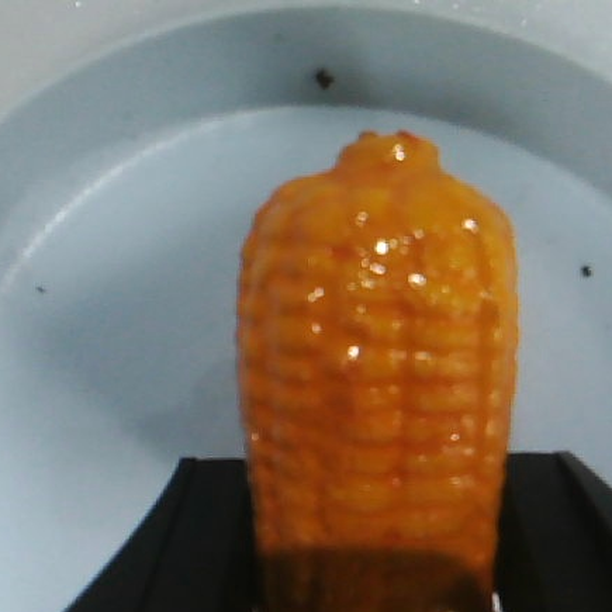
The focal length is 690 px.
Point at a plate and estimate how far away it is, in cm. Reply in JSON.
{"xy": [80, 238], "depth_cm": 13.3}
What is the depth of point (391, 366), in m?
0.087
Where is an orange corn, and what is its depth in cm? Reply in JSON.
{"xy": [377, 296], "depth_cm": 8.6}
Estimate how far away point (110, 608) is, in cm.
7.8
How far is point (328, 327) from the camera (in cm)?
8.7
